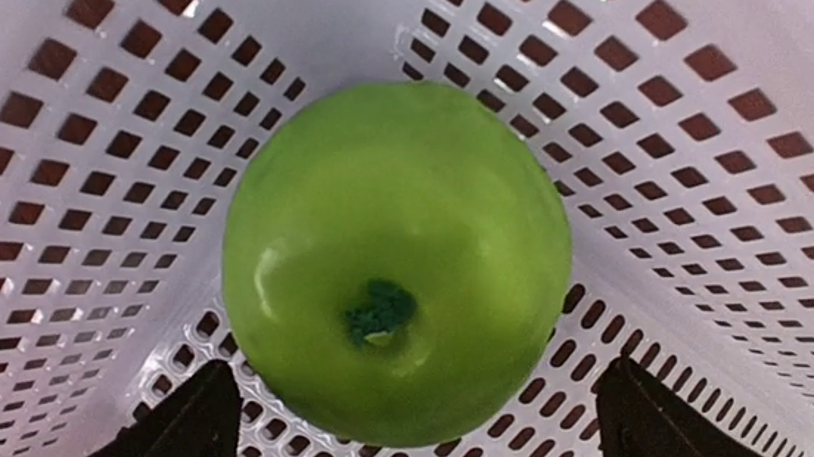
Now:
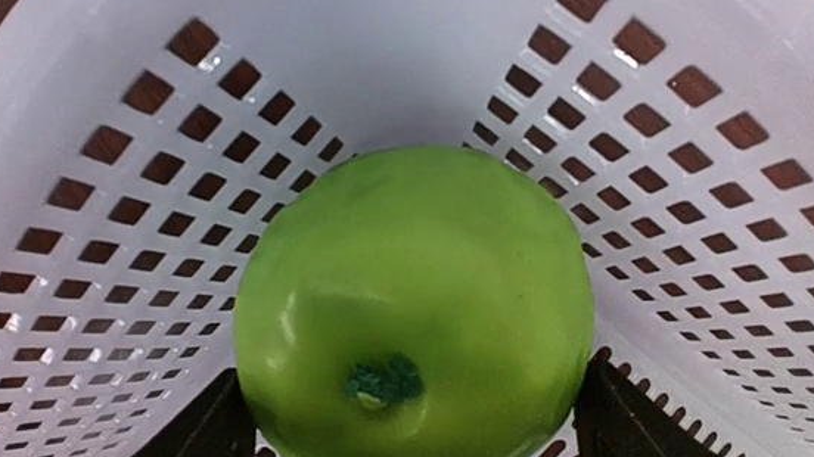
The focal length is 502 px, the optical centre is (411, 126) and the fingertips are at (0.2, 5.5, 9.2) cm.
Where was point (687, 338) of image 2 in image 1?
[660, 274]
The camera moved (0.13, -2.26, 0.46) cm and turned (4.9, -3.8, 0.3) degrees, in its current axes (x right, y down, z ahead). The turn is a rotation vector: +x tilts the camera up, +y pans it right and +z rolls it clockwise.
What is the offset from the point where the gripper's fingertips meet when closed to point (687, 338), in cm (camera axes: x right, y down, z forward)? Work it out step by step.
In image 1: (660, 274)
Lens distortion: too large to triangulate
Estimated depth ≈ 12.5 cm
Right of the camera ≈ 8.3 cm
Down from the camera ≈ 6.3 cm
From the fingertips = (right, down, depth) - fingertips = (8.3, 6.3, 12.5) - (0.2, 5.5, 9.2) = (8.1, 0.8, 3.3) cm
Would closing now pinch that exact spot? no
